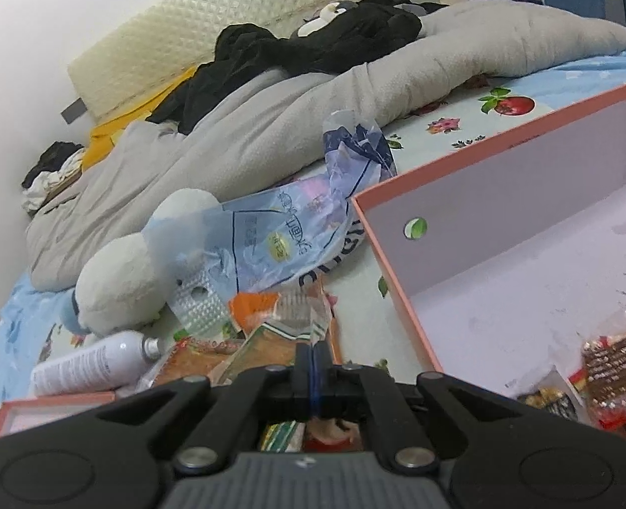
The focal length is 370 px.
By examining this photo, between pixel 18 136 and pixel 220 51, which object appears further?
pixel 18 136

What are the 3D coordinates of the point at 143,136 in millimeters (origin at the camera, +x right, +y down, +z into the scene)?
(-444, -313, 868)

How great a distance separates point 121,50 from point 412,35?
4.795 feet

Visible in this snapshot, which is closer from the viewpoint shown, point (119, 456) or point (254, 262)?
point (119, 456)

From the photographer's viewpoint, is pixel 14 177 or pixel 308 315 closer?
pixel 308 315

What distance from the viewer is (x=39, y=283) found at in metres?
0.68

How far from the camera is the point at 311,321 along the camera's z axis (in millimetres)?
310

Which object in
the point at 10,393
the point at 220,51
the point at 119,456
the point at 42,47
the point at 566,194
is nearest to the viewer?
the point at 119,456

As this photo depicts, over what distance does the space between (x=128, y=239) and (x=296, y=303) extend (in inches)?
8.89

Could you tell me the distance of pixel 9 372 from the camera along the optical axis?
1.638 ft

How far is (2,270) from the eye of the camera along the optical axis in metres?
1.21

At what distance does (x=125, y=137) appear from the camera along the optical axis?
920 mm

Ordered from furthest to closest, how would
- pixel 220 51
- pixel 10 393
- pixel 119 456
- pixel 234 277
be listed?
pixel 220 51
pixel 10 393
pixel 234 277
pixel 119 456

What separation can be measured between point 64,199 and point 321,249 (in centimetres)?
99.0

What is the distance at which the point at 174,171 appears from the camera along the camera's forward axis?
54.9 centimetres

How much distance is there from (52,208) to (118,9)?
1.18 metres

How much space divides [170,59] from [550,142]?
1731 millimetres

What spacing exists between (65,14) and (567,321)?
222.0 cm

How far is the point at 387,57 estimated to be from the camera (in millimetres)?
581

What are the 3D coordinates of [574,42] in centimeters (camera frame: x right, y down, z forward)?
(49.2, -40.2, 48.1)

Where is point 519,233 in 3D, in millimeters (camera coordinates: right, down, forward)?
(186, -20, 298)

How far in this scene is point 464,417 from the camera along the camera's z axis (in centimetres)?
6.6

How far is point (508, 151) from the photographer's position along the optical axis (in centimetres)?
25.1
